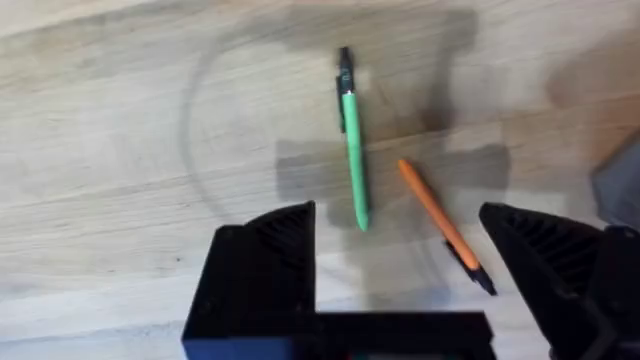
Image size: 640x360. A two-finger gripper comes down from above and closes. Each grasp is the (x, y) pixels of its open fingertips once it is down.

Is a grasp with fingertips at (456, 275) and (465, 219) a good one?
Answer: No

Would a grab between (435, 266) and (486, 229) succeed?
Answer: Yes

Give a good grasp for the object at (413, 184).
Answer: [[415, 243], [481, 211]]

